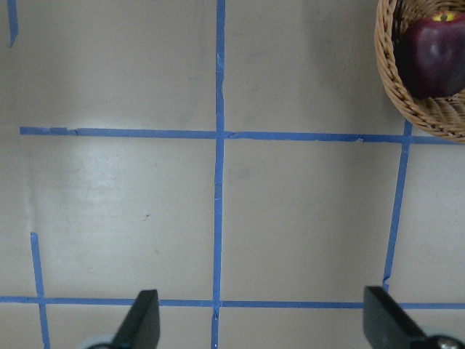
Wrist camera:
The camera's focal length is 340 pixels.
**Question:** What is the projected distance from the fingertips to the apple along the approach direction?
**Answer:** 19.2 centimeters in the pointing direction.

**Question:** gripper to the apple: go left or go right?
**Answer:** The apple? right.

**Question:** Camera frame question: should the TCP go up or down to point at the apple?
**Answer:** Looks like up.

